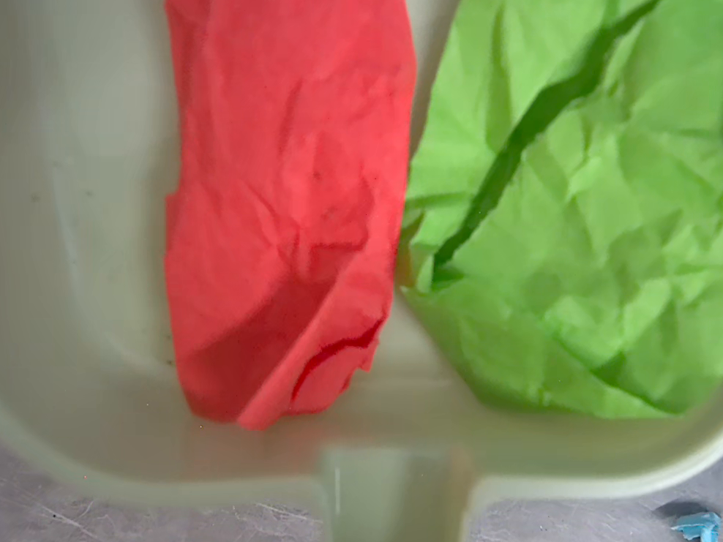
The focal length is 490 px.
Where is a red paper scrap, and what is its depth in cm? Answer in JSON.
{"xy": [285, 248], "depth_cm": 8.2}
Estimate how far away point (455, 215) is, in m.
0.082
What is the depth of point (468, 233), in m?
0.082
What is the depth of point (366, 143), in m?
0.079
